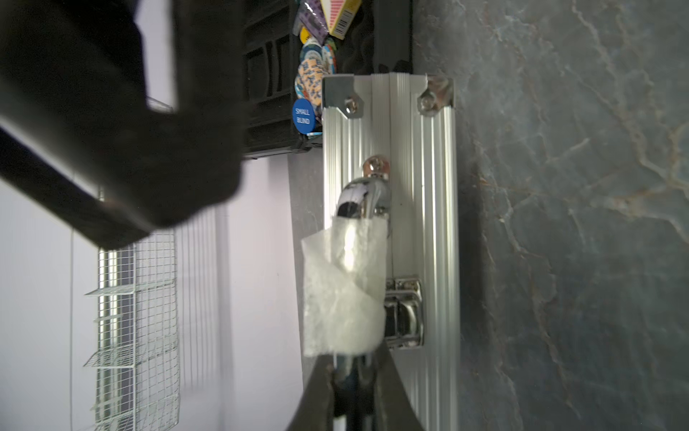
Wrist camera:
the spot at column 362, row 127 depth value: 0.122 meters
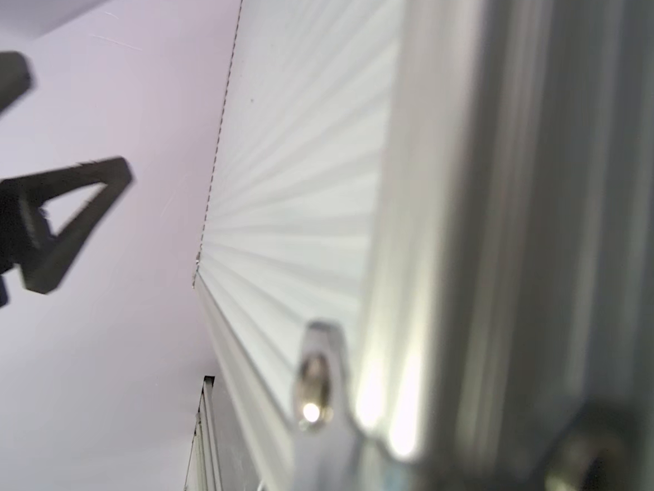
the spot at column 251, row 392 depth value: 0.113 meters
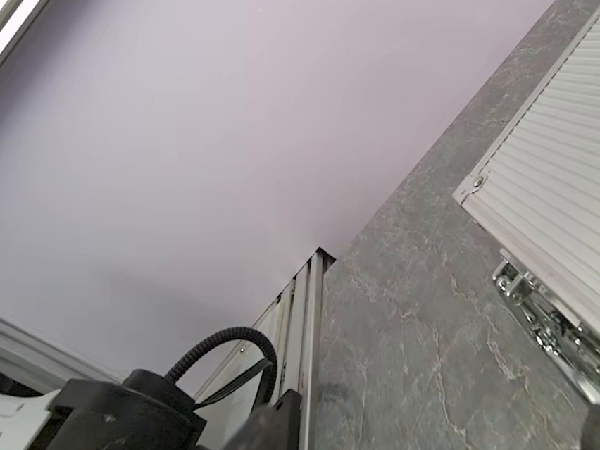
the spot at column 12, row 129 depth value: 0.605 meters
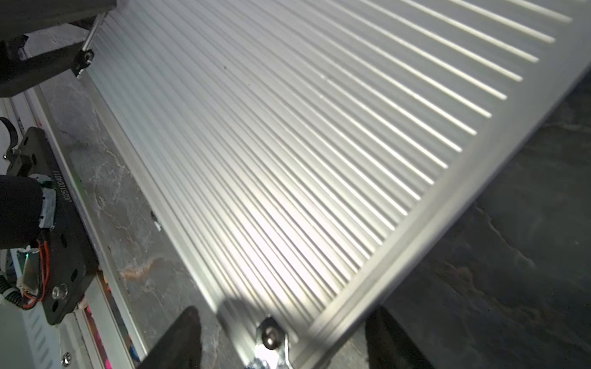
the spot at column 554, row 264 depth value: 0.114 meters
